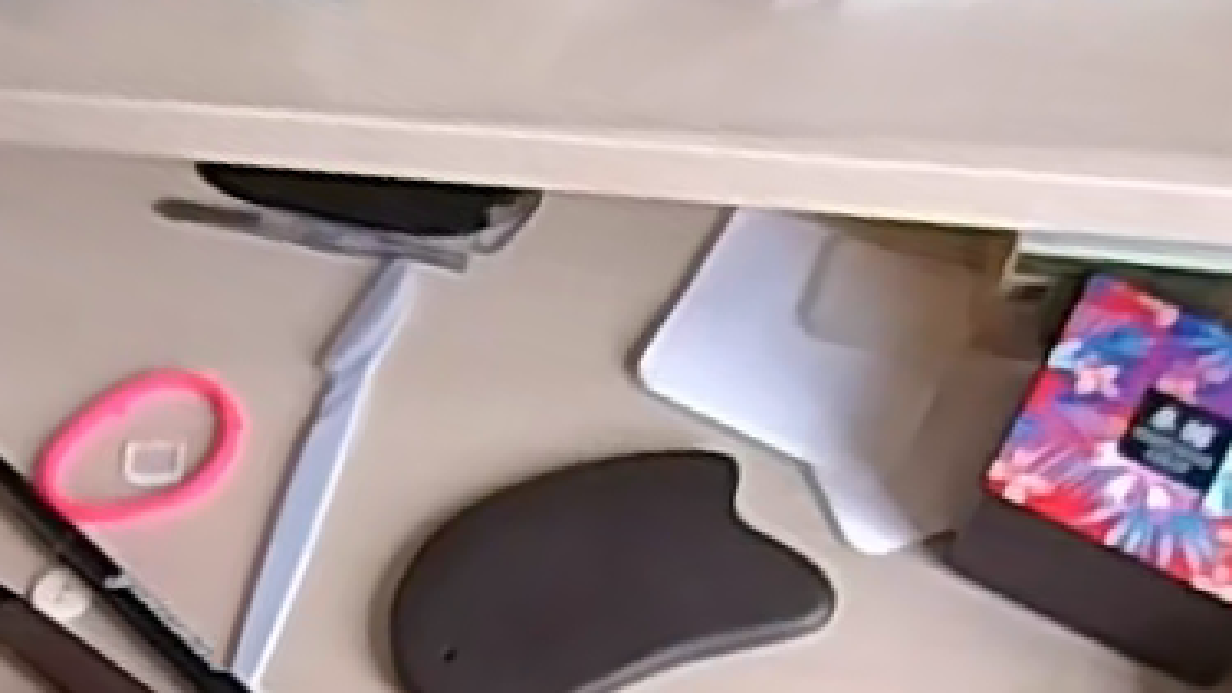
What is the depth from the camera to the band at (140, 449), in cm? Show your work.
Opposite edges: (37, 450), (244, 449)
Real size across the line of sight ≈ 5.3 cm
Size in the image = √((244 - 37)² + (450 - 449)²) = 207 px
Focal length ≈ 2020 px
Distance from the camera = focal length × real size / size in the image = 2020 × 5.3 / 207 = 51.7 cm
